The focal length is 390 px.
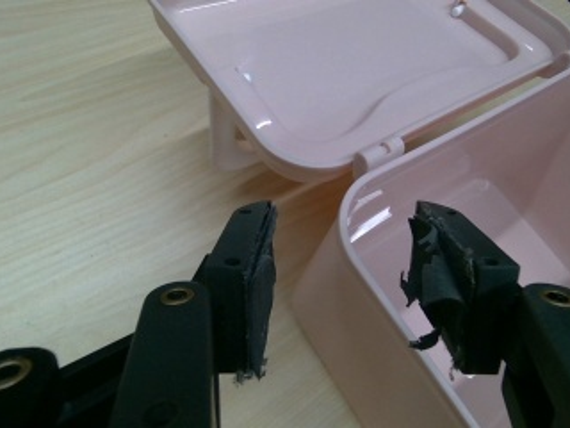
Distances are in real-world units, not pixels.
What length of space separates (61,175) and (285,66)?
0.164 m

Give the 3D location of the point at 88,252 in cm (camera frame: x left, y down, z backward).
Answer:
(11.8, 2.3, -24.1)

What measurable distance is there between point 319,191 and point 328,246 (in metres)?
0.137

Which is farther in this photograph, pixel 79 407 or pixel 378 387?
pixel 378 387

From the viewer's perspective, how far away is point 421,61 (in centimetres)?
22.3

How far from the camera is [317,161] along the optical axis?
6.04 inches

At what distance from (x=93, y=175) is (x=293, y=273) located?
0.480ft

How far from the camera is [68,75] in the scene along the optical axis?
293 millimetres

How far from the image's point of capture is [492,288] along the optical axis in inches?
2.80

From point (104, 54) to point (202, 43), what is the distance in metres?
0.149

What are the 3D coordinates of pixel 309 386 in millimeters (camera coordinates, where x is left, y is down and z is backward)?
(-15, 102, -228)

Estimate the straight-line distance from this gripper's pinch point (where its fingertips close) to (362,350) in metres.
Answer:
0.073

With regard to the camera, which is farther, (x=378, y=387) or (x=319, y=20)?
(x=319, y=20)

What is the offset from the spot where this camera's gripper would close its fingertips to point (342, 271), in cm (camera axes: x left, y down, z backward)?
(-0.4, 1.4, -3.0)

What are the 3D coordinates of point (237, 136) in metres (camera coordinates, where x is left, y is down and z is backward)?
(0.027, -0.045, -0.227)

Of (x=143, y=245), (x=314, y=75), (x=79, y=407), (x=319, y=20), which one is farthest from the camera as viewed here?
(x=143, y=245)

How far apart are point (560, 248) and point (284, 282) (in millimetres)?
218

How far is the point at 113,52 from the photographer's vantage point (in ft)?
1.012

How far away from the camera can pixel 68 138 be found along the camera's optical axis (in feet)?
0.891

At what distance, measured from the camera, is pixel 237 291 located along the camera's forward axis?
7.5 centimetres

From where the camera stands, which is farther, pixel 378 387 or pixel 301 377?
pixel 301 377

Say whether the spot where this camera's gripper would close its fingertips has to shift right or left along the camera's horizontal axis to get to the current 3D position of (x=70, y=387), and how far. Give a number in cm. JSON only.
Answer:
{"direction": "left", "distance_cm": 5.2}

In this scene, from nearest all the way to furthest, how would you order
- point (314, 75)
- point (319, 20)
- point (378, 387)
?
point (378, 387) < point (314, 75) < point (319, 20)

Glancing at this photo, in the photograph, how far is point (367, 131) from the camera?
0.172 metres

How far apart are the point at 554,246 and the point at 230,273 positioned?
0.310 metres

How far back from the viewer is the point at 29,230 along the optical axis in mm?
241

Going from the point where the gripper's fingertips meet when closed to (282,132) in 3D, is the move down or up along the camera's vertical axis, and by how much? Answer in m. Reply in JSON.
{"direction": "up", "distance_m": 0.042}
